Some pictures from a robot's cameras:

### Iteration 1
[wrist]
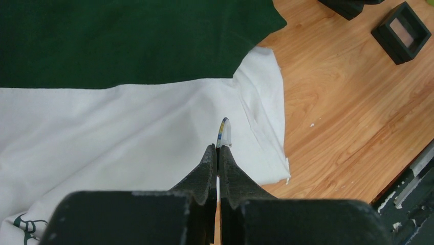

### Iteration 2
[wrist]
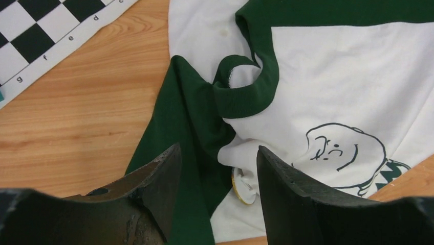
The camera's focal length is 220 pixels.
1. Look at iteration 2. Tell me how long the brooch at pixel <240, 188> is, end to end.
About 3.8 cm.
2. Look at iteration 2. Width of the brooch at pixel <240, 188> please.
My estimate is 1.7 cm.
